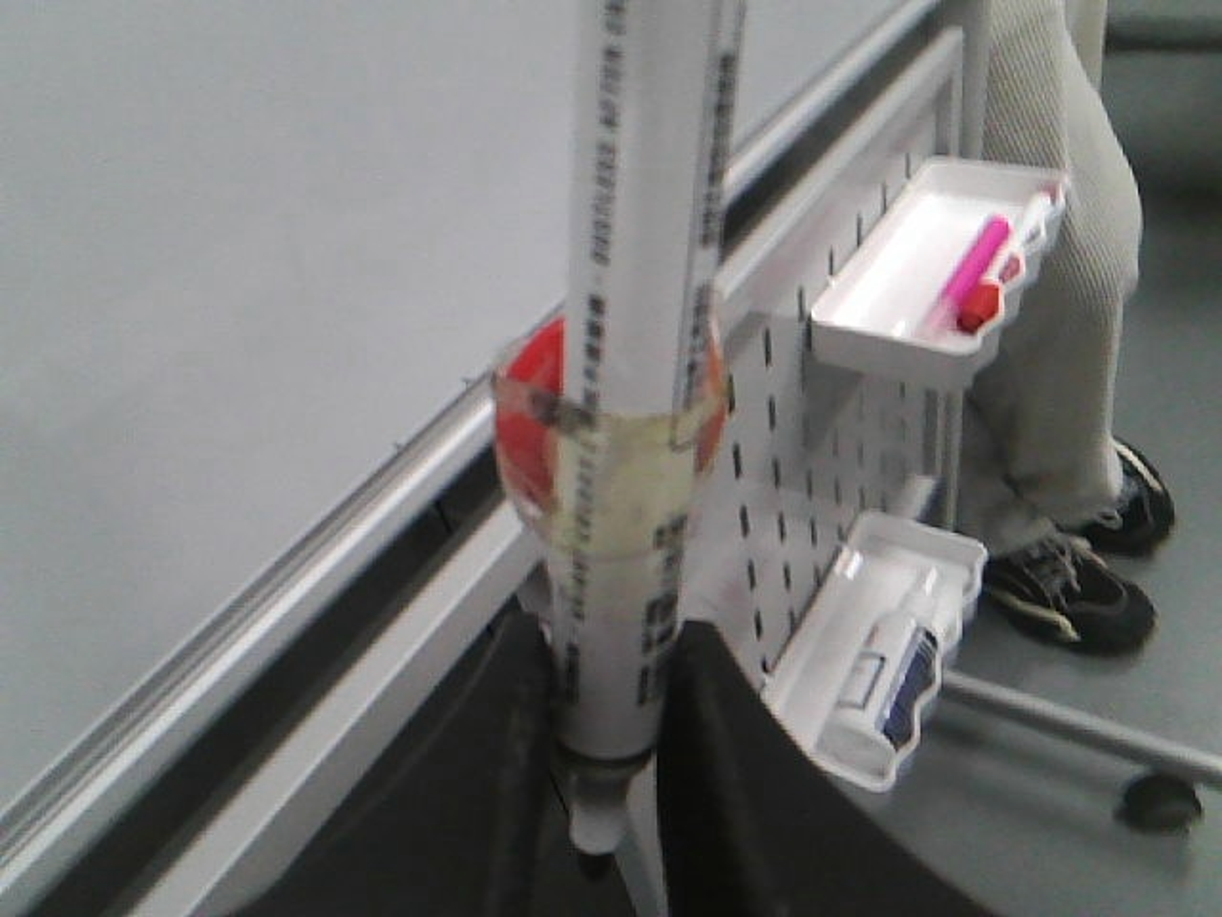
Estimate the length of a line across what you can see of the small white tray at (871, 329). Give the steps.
Real size ≈ 8.8 cm
Edges: (872, 231), (1016, 306)
Size in pixels = √((1016 - 872)² + (306 - 231)²) = 162 px
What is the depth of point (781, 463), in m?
0.493
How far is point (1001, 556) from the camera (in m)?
1.068
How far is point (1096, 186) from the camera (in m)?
0.726
